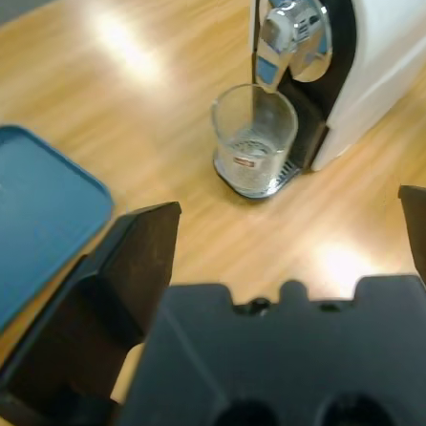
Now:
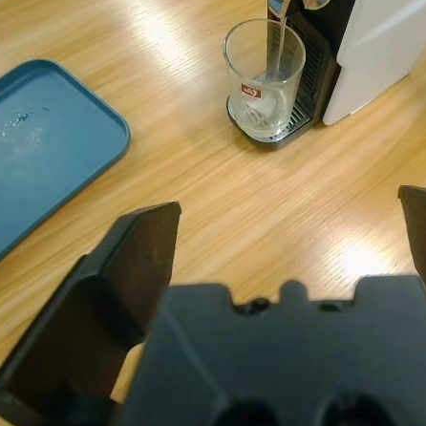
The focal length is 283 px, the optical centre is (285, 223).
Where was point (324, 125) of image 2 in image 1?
[312, 171]
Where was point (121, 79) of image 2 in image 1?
[97, 139]
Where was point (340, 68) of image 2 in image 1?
[329, 129]
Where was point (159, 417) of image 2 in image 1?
on the gripper
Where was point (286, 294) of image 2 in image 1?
on the gripper
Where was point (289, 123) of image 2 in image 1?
[280, 176]
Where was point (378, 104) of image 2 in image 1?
[364, 142]
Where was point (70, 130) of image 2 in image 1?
[46, 201]
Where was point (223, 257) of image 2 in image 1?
hidden
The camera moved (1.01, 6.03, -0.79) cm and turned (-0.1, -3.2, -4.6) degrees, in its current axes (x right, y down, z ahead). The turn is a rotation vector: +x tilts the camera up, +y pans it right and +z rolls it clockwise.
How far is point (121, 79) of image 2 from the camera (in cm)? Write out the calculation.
Match in image 1: (97, 139)
Lens distortion: small
Corrected for the turn = (97, 139) rotated by (0.1, 3.2, 4.6) degrees = (126, 128)
Disparity in y = 128 - 79 = 49 px
Pixels from centre = 128 - 223 = -95 px
Depth = (focal length · move down - pixels from centre · move ahead) / disparity = (283 · 6.03 - (-95) · (-0.79)) / 49 = (1706.49 - 75.05) / 49 = 1631.44 / 49 = 33.3 cm
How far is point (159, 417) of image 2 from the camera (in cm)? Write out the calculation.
Match in image 1: it moves with the camera, so can't triangulate
Estimated depth ≈ 4.0 cm
